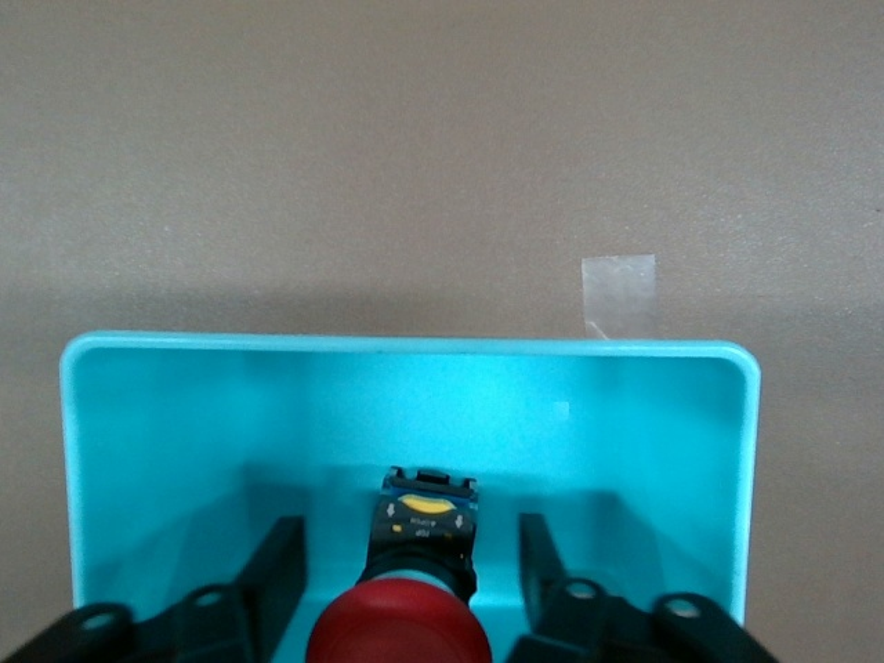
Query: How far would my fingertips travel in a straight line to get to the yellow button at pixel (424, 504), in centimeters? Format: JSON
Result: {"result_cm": 3.0}
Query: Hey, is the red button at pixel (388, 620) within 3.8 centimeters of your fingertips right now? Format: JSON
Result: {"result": false}
